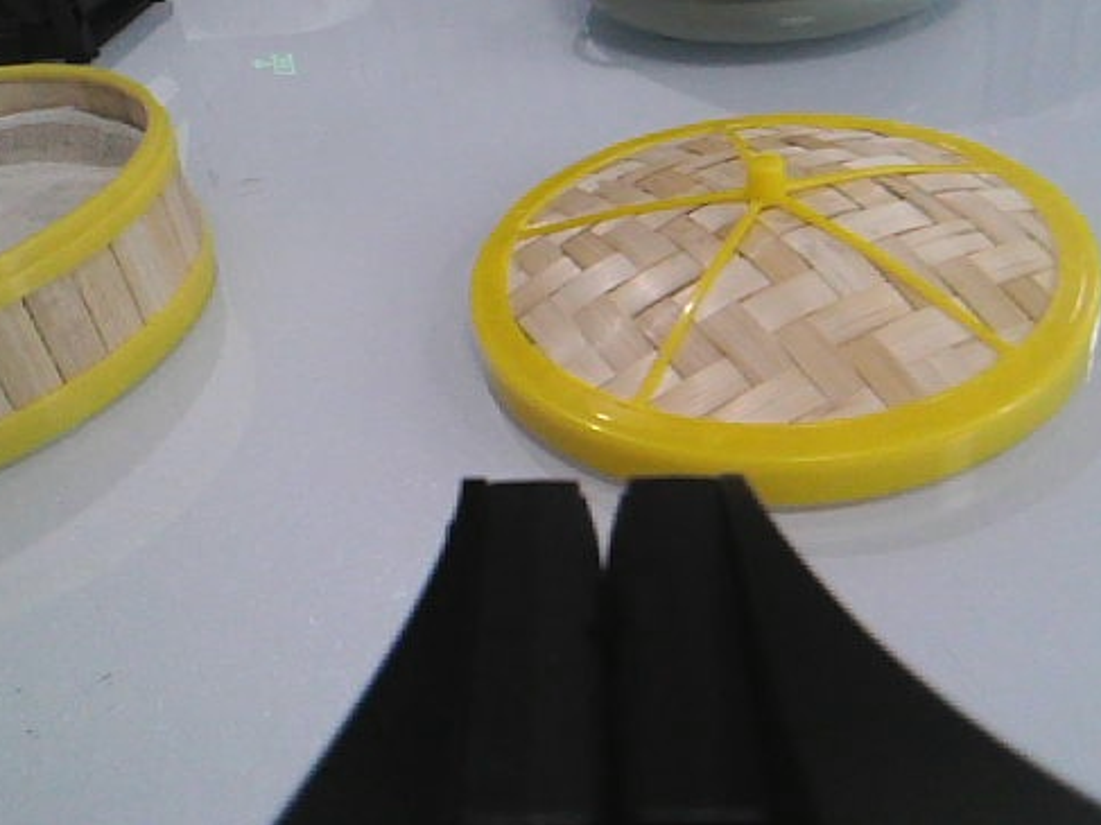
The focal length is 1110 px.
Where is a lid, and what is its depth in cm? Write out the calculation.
Position in the image: (828, 308)
Opposite edges: (473, 309), (1097, 309)
Size in the image = 1097 - 473 = 624 px
Real size ~ 20.7 cm
Distance from the camera = focal length * real size / size in the image = 1110 * 20.7 / 624 = 36.8 cm
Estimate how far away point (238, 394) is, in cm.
40.0
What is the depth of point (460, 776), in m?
0.071
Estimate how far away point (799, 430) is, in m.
0.323
